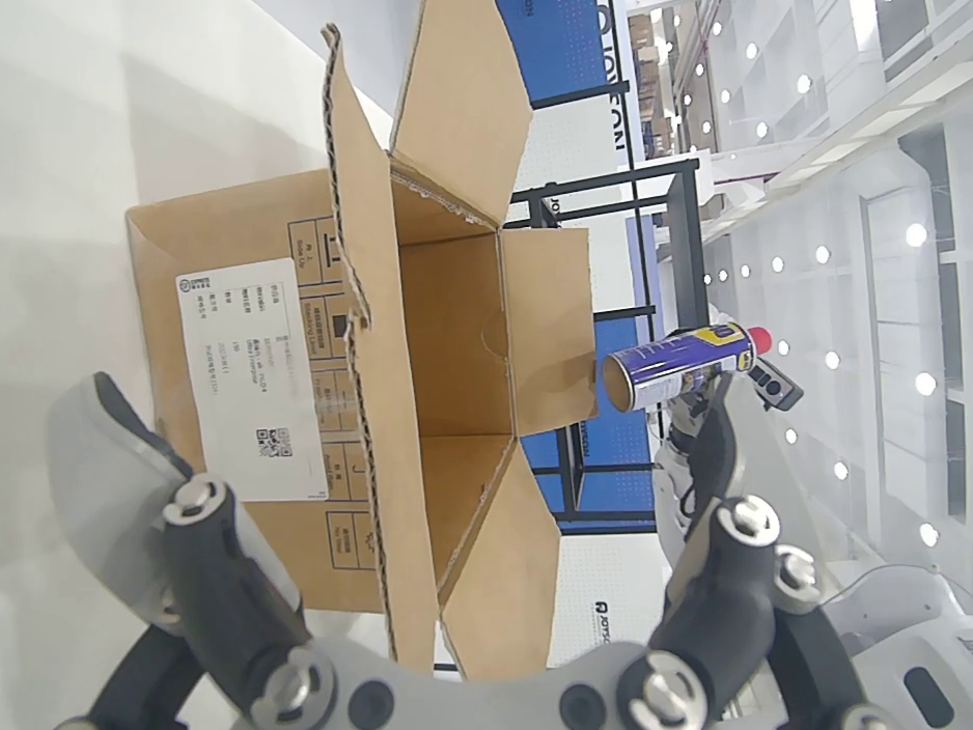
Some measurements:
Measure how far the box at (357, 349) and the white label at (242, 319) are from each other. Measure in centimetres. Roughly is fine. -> Roughly 18 cm in a straight line.
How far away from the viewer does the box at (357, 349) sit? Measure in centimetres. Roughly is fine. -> Roughly 12 cm.
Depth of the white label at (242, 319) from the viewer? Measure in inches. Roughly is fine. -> The depth is 10 in.
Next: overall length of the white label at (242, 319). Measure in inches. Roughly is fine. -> My estimate is 5 in.
